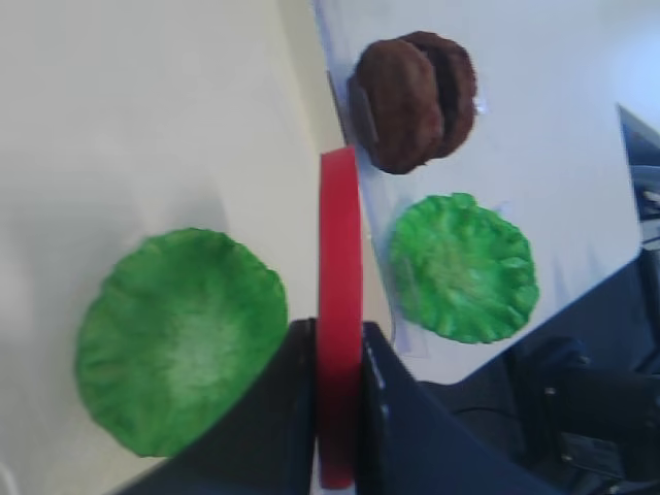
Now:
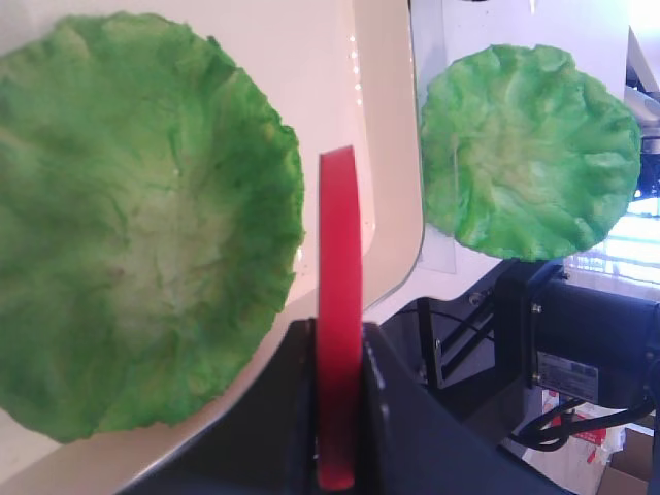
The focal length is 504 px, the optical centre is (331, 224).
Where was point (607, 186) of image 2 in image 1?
[519, 281]
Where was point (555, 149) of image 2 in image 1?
[481, 260]
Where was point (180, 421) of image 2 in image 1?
hidden
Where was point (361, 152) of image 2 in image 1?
hidden
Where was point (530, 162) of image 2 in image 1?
[468, 269]
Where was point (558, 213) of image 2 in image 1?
[495, 304]
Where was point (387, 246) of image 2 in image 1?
hidden
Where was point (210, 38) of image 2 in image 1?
[221, 233]
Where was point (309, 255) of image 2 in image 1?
hidden
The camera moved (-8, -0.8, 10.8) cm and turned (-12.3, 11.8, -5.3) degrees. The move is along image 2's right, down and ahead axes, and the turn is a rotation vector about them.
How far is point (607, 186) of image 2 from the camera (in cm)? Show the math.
Same point in image 1: (519, 281)
Lens distortion: small
With the camera's turn undone = (519, 281) rotated by (12.3, -11.8, 5.3) degrees = (406, 184)
Parallax in x = 406 - 607 = -201 px
Pixels from centre = 406 - 331 = 75 px
Depth = (focal length · move right - pixels from centre · move ahead) / parallax = (504 · (-8) - 75 · 10.8) / (-201) = (-4032 - 810) / (-201) = -4842 / (-201) = 24.1 cm
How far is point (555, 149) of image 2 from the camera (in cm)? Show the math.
Same point in image 1: (481, 260)
Lens distortion: small
With the camera's turn undone = (481, 260) rotated by (12.3, -11.8, 5.3) degrees = (375, 160)
Parallax in x = 375 - 555 = -180 px
Pixels from centre = 375 - 331 = 44 px
Depth = (focal length · move right - pixels from centre · move ahead) / parallax = (504 · (-8) - 44 · 10.8) / (-180) = (-4032 - 475.2) / (-180) = -4507.2 / (-180) = 25.0 cm
